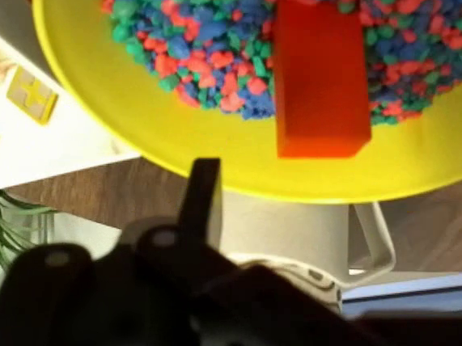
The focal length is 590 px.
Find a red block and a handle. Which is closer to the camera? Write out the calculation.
Red block: pixel (321, 82), depth: about 20.4 cm
Handle: pixel (376, 234), depth: about 32.4 cm
Depths: 20.4 < 32.4
Answer: red block
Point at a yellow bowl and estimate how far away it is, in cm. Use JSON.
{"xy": [434, 149], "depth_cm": 25.0}
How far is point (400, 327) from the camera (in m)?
0.092
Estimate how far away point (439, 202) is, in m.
0.411
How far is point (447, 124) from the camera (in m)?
0.247
